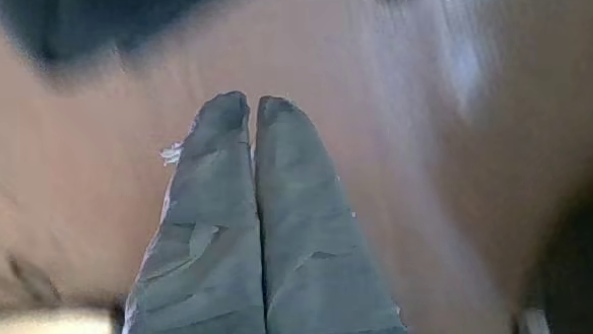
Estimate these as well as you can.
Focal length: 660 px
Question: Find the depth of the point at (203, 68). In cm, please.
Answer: 55.2

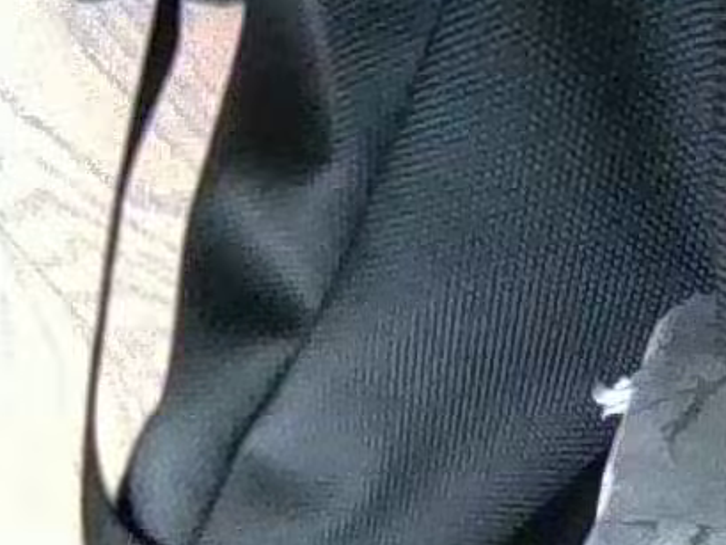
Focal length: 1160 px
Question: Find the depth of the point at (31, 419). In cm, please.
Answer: 44.3

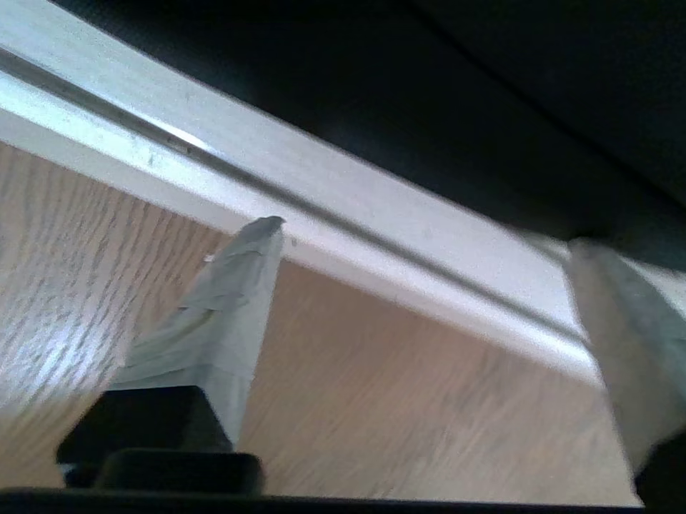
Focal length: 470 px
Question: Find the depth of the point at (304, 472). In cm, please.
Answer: 47.9

